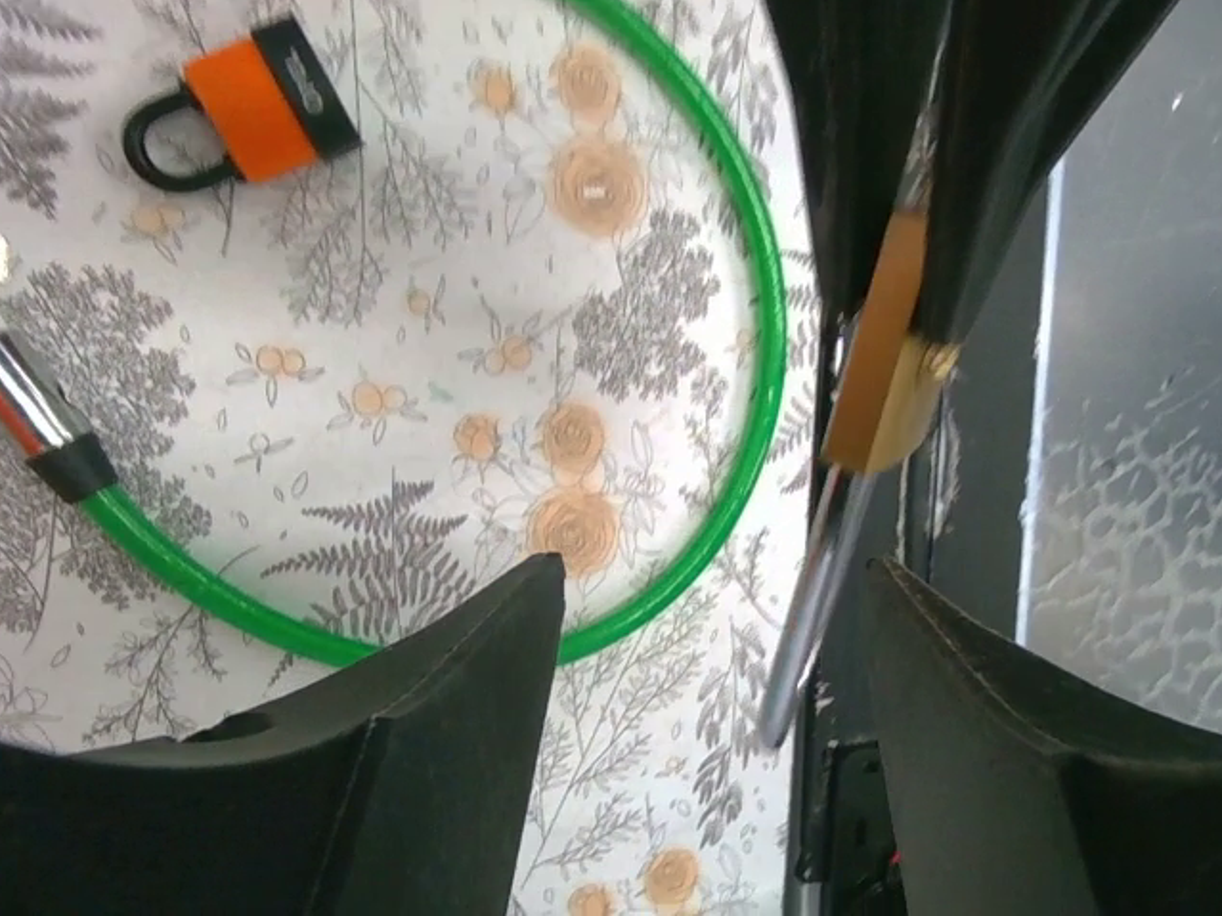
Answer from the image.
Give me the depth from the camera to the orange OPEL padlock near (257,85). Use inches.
~10.9 in

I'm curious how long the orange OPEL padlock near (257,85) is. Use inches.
~2.9 in

